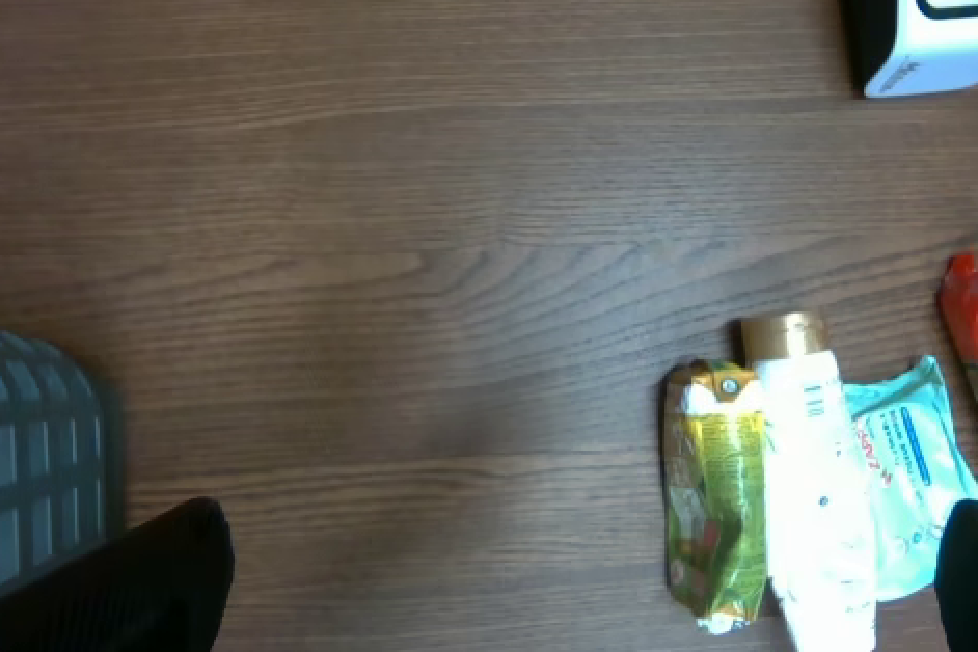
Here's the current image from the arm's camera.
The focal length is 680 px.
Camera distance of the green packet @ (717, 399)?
around 14.2 inches

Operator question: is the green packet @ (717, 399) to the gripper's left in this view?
no

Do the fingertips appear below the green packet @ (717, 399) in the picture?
yes

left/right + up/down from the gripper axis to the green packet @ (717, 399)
right: 3.0 inches, down: 5.3 inches

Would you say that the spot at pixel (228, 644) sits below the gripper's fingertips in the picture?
yes

